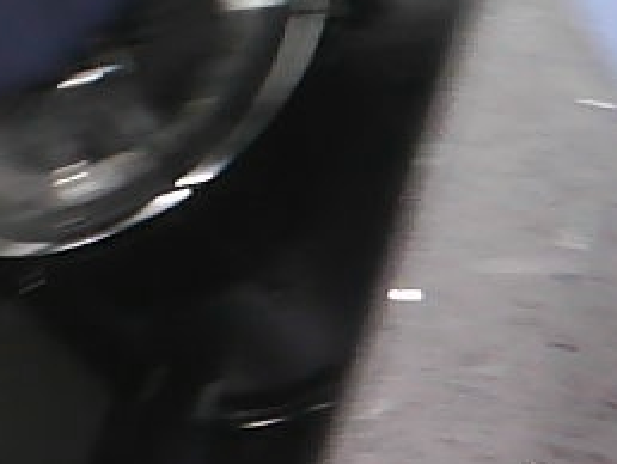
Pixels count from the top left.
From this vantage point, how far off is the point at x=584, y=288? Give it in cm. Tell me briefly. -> The camera is 31.7 cm from the point at x=584, y=288.
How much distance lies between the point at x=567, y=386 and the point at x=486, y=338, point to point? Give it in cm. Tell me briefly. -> I'd say 3.1 cm.
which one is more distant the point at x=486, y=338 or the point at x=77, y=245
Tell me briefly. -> The point at x=77, y=245.
